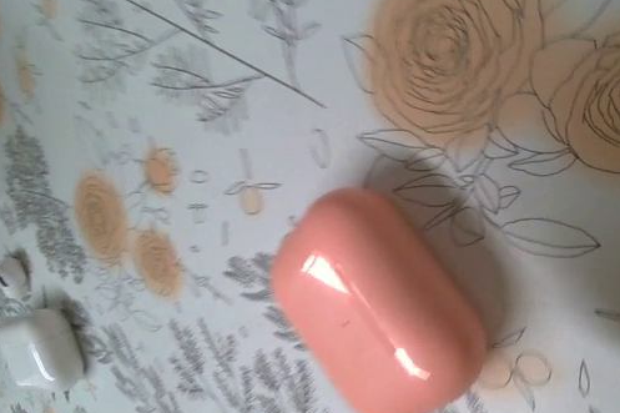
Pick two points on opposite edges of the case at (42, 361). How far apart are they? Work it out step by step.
Physical size ≈ 4.1 cm
Opposite edges: (26, 314), (52, 390)
Apparent size = √((52 − 26)² + (390 − 314)²) = 80 px
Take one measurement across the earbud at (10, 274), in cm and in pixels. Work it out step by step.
Physical size ≈ 2.3 cm
Opposite edges: (1, 260), (25, 295)
Apparent size = √((25 − 1)² + (295 − 260)²) = 42 px
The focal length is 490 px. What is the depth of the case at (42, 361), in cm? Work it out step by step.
Distance = focal length × physical size / apparent size = 490 × 4.1 / 80 = 25.1 cm
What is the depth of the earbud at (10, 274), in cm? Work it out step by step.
Distance = focal length × physical size / apparent size = 490 × 2.3 / 42 = 26.8 cm
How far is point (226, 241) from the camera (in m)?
0.17
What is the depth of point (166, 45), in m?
0.16
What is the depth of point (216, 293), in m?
0.18
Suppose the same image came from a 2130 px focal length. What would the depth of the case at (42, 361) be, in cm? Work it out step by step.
Distance = focal length × physical size / apparent size = 2130 × 4.1 / 80 = 109.2 cm
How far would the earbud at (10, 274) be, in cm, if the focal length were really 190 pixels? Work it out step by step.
Distance = focal length × physical size / apparent size = 190 × 2.3 / 42 = 10.4 cm
